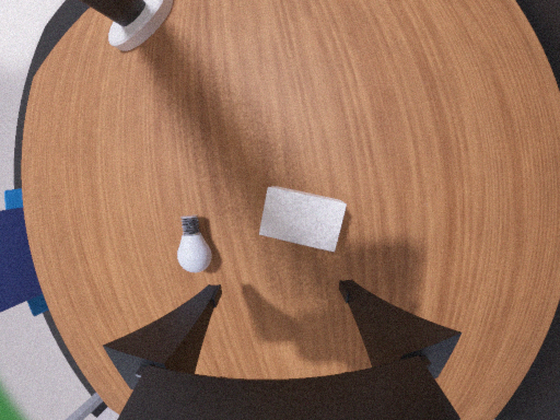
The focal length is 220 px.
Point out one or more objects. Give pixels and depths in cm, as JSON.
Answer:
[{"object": "bulb", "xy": [193, 246], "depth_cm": 14.3}, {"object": "block", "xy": [302, 218], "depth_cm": 12.0}]

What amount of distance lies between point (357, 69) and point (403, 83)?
1.43 inches

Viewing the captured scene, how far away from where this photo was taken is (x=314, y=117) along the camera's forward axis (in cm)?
14.0

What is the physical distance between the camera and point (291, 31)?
0.133 meters

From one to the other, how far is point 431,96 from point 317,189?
11.7 centimetres

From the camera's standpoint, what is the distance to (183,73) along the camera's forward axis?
0.152 m

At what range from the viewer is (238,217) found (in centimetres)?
15.7

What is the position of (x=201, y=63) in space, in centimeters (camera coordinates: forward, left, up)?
(14.8, 6.7, 12.4)

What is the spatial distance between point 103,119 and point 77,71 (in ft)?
0.532

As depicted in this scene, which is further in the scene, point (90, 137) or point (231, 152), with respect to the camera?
point (90, 137)

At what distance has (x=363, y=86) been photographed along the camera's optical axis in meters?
0.130

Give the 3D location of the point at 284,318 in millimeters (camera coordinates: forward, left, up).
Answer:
(161, -4, -88)

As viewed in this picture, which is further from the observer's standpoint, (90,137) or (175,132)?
(90,137)

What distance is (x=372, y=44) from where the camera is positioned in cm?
12.4

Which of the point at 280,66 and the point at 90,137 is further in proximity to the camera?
the point at 90,137

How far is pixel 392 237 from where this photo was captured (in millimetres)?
140

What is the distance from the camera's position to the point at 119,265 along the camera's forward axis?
0.620 feet

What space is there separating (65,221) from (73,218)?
37 millimetres
